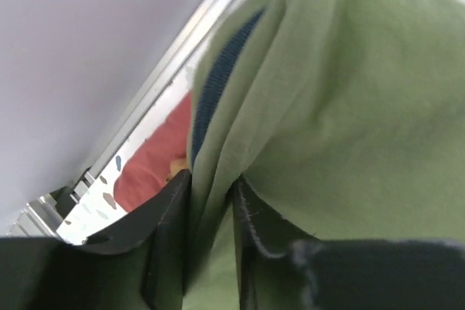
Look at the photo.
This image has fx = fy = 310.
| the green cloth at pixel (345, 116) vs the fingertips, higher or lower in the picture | Higher. |
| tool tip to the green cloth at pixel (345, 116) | 71 millimeters. |
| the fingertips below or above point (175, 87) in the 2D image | Below. |
